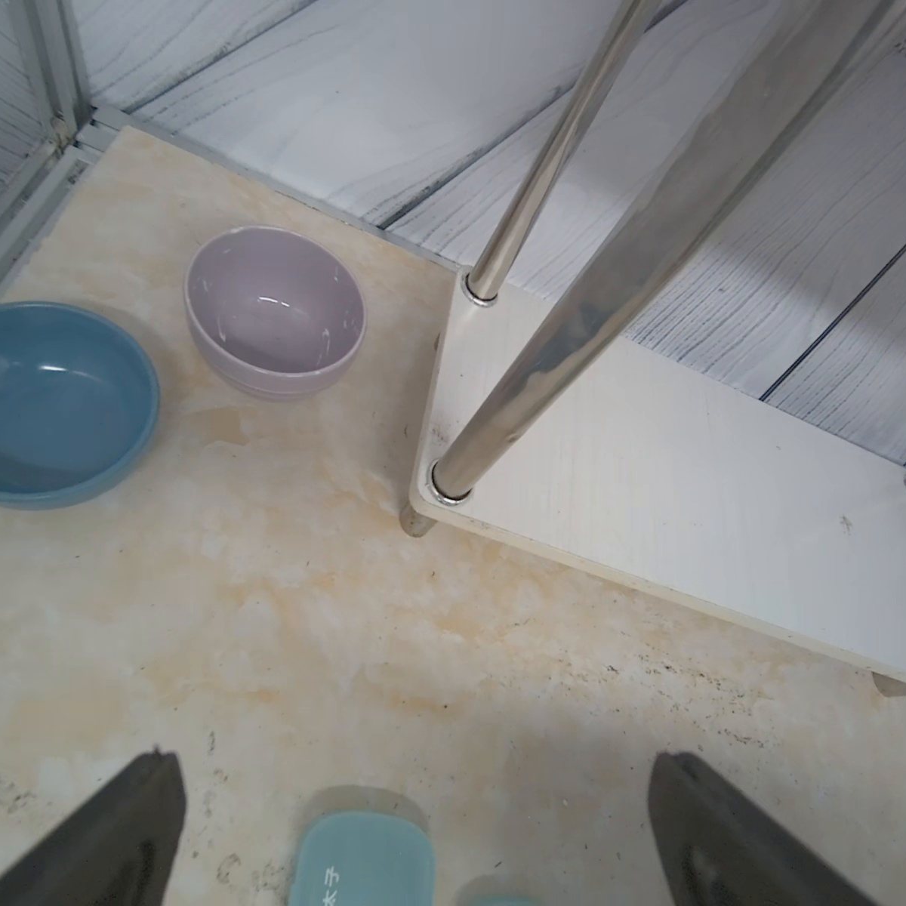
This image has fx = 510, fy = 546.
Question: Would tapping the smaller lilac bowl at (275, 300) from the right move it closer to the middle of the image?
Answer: No.

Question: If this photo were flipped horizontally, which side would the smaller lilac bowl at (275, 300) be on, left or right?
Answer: Right.

